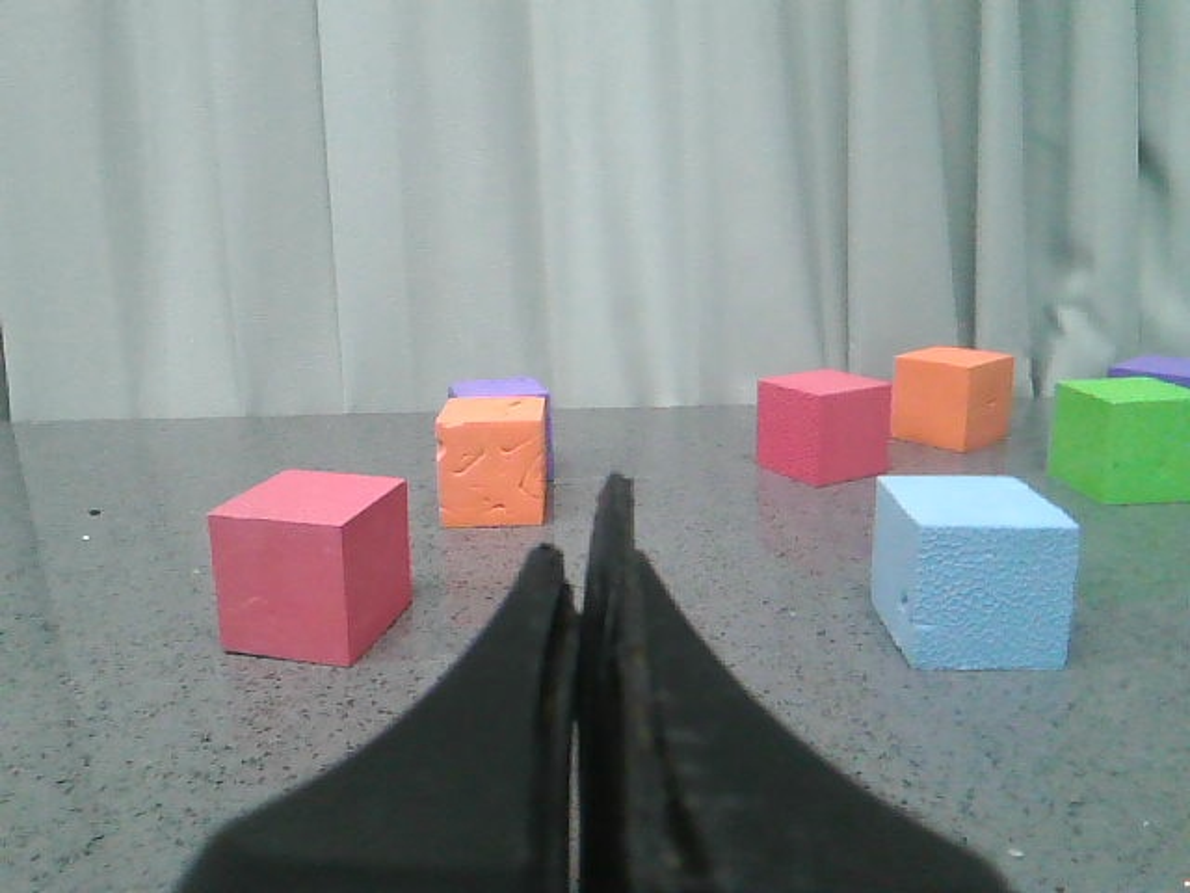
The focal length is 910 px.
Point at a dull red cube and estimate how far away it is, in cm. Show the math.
Pixel: (311, 544)
Edges: (215, 573), (410, 562)
Apparent size = √((410 - 215)² + (573 - 562)²) = 195 px
Real size ≈ 8.2 cm
Depth = focal length × real size / apparent size = 910 × 8.2 / 195 = 38.3 cm
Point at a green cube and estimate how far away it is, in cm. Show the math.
Pixel: (1122, 428)
Edges: (1119, 378), (1119, 503)
Apparent size = 503 - 378 = 125 px
Real size ≈ 7.9 cm
Depth = focal length × real size / apparent size = 910 × 7.9 / 125 = 57.5 cm
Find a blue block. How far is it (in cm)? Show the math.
Pixel: (973, 553)
Edges: (872, 573), (1075, 573)
Apparent size = 1075 - 872 = 203 px
Real size ≈ 8.0 cm
Depth = focal length × real size / apparent size = 910 × 8.0 / 203 = 35.9 cm
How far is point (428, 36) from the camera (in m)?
0.736
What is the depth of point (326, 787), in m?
0.064
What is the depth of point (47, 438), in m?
0.748
